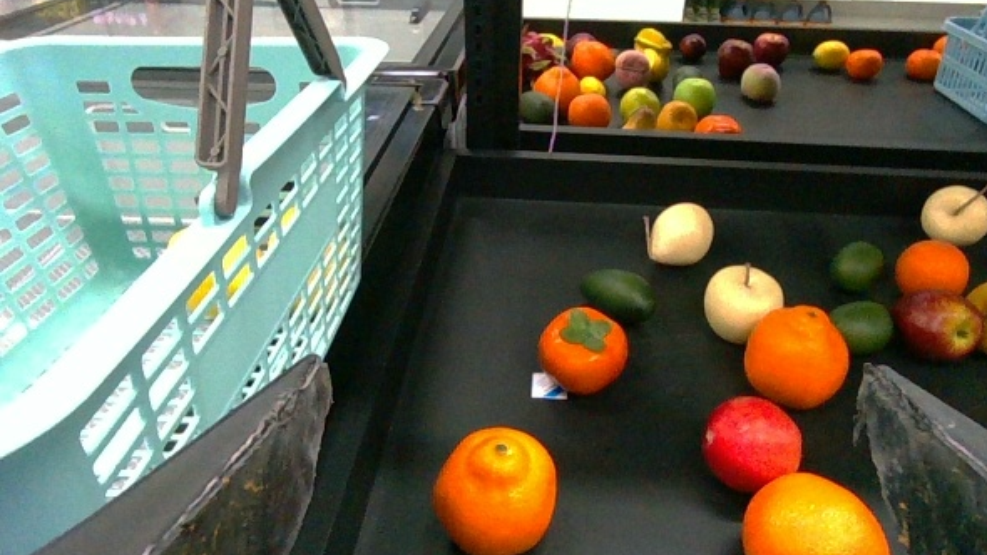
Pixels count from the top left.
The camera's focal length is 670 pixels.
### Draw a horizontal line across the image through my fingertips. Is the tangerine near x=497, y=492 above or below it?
In the image, the tangerine near x=497, y=492 is below the fingertips.

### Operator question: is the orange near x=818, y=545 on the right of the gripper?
Yes

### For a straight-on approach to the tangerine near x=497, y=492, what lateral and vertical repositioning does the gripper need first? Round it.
3 centimeters to the left and 31 centimeters down, roughly.

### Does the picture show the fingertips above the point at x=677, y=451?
Yes.

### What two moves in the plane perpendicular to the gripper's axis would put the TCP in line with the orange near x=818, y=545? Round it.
Aligning the claw with the orange near x=818, y=545 in the gripper's own frame takes 18 centimeters to the right and 32 centimeters down.

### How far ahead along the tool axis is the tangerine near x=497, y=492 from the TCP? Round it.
It's 24 centimeters.

